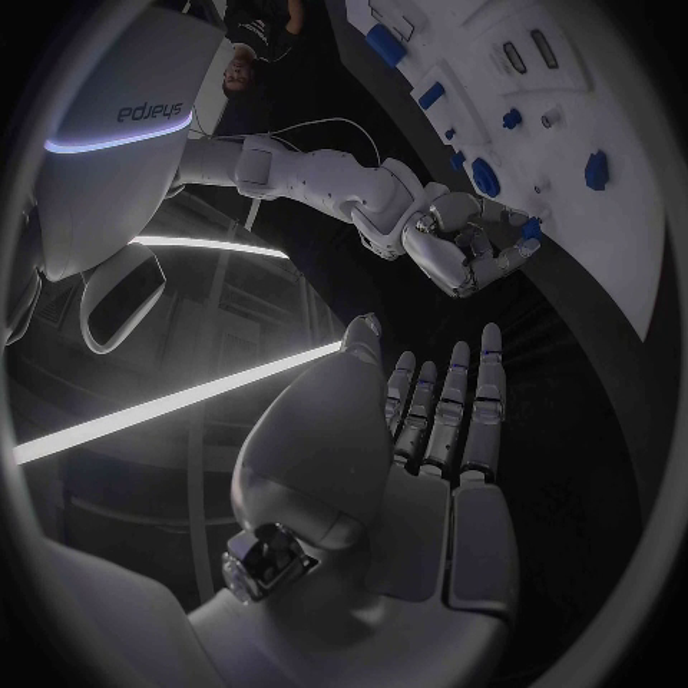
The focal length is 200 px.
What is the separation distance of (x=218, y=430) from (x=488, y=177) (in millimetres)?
2744

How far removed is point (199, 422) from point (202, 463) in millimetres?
407

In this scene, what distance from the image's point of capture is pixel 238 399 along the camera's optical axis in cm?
222.7

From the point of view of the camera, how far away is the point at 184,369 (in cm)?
188.9

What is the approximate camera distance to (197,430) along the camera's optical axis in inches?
70.77

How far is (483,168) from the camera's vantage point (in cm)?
20.8

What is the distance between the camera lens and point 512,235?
0.904ft

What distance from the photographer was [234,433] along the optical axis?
206.5cm

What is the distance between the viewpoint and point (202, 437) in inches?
71.64

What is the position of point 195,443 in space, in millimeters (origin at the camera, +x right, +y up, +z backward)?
(-1796, -935, -1736)

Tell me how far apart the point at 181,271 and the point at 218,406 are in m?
1.630

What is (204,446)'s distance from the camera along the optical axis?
1.819 m

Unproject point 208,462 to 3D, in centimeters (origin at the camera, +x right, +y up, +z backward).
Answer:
(-167.5, -113.2, -179.0)

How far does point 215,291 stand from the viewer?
232.2cm

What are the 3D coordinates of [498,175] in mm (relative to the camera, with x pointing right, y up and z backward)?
(224, 202, -195)
